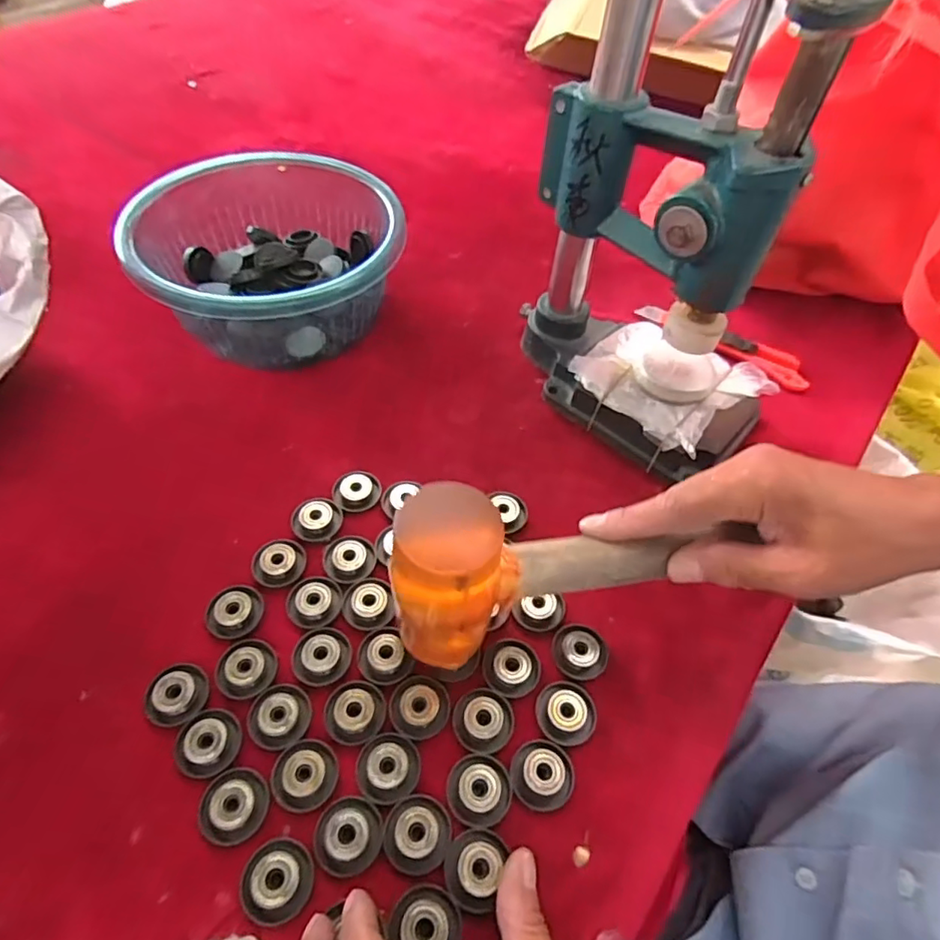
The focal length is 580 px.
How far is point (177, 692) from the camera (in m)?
0.32
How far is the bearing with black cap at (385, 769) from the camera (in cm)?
30.3
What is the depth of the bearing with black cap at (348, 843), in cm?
28.5
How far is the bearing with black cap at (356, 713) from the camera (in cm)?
31.9
